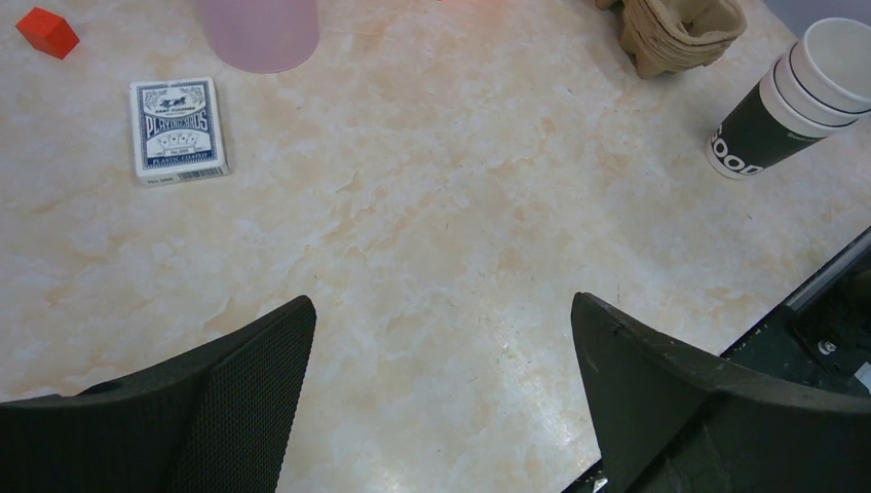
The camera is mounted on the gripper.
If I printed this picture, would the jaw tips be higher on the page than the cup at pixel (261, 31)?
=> no
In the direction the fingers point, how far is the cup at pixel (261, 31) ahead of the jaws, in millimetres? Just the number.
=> 304
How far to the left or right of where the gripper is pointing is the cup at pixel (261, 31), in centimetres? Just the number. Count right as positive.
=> -15.7
